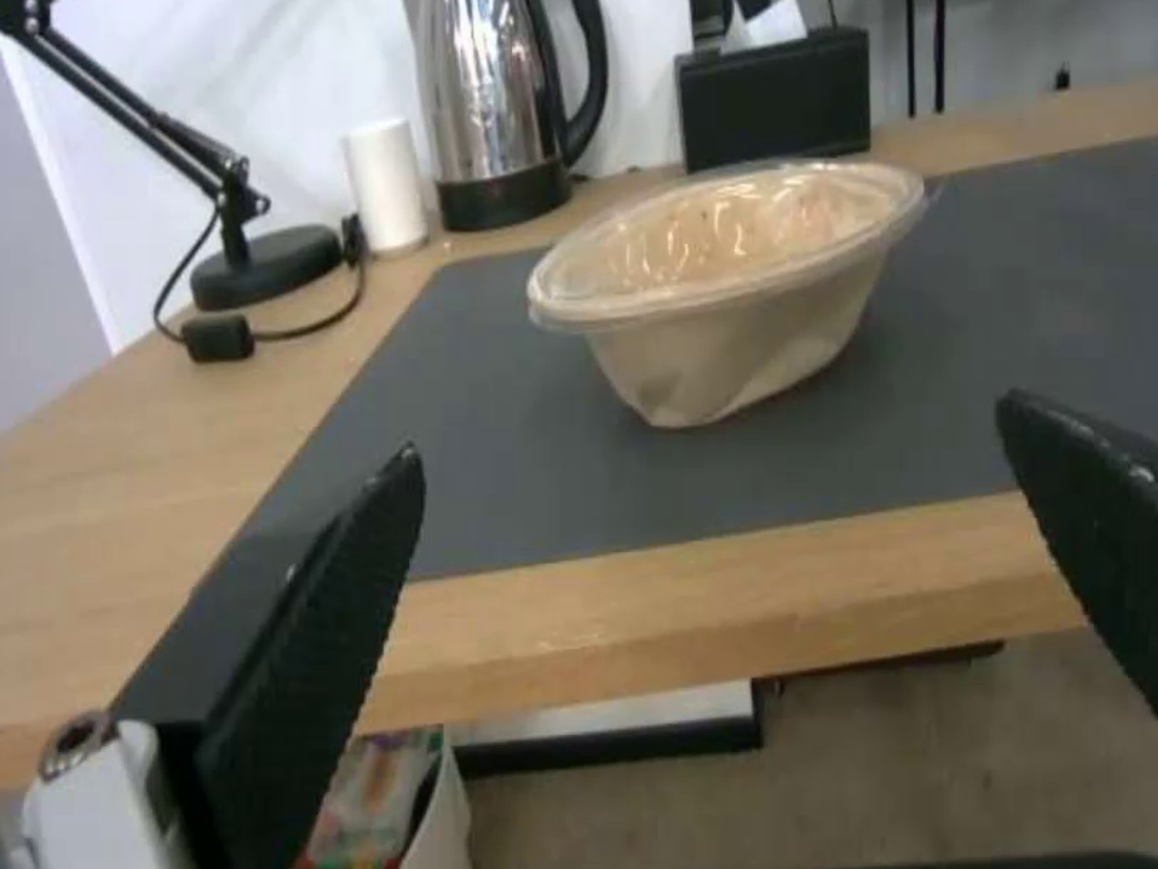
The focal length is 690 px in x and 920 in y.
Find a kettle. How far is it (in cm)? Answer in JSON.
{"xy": [504, 136], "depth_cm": 70.9}
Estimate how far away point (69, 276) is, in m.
0.915
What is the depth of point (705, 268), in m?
0.397
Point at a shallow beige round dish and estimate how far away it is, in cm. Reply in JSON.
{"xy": [718, 288], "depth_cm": 27.8}
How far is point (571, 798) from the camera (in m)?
1.122
